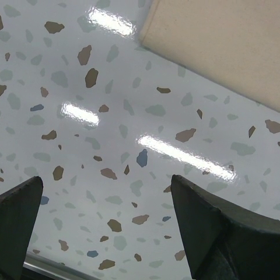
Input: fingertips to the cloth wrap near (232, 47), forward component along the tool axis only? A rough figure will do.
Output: The forward distance from the fingertips along the approach axis to the cloth wrap near (232, 47) is 13 centimeters.
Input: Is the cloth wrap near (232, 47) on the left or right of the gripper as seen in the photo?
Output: Horizontally, the cloth wrap near (232, 47) is offset from the gripper to the right.
